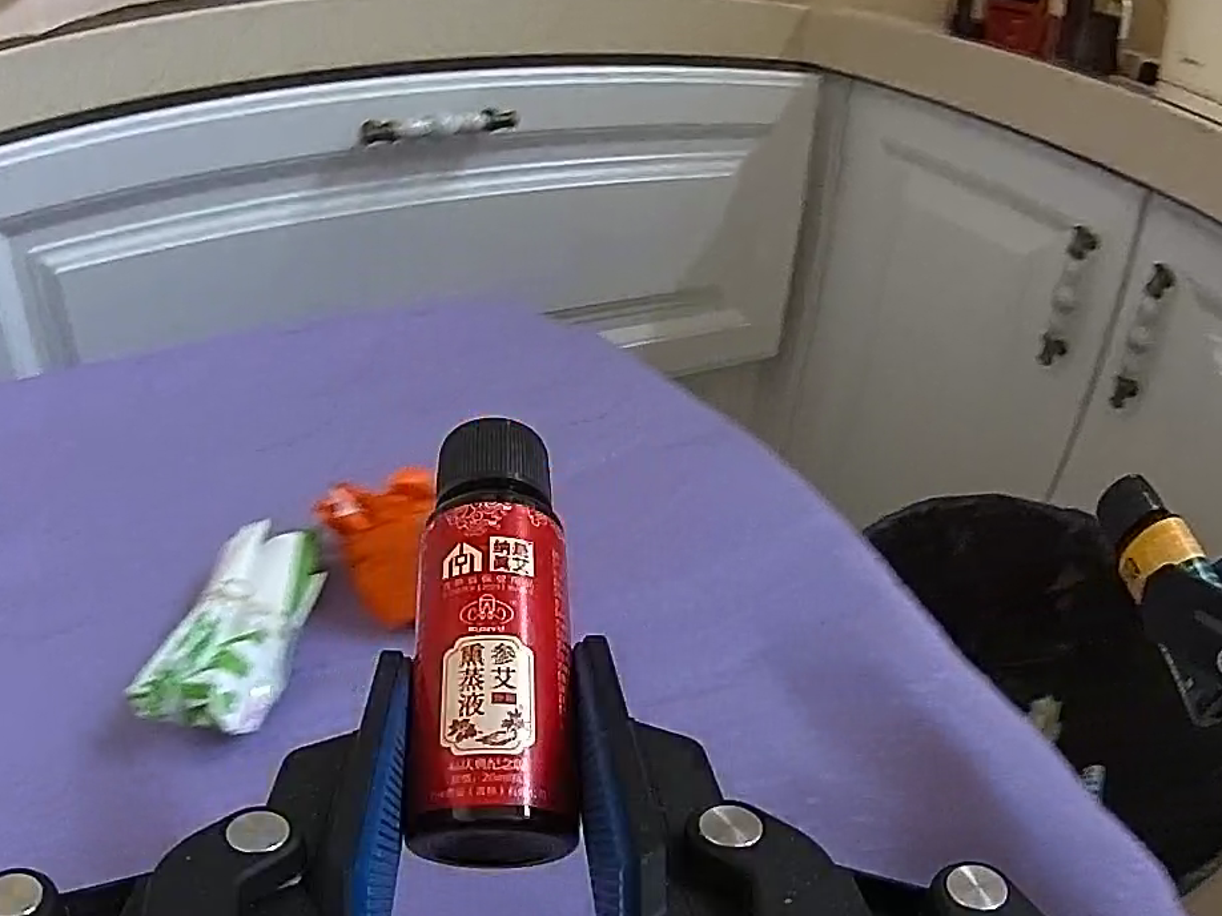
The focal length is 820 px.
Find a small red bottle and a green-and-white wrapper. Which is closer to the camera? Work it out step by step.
Small red bottle: pixel (489, 655), depth ≈ 10.8 cm
Green-and-white wrapper: pixel (233, 630), depth ≈ 22.4 cm
Compare the depths: 10.8 < 22.4
Closer: small red bottle
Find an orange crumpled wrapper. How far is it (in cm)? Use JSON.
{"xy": [378, 545], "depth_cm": 24.9}
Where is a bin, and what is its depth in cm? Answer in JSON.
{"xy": [1000, 590], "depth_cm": 43.7}
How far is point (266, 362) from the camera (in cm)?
39.8
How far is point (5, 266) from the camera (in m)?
0.507
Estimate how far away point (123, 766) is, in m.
0.208
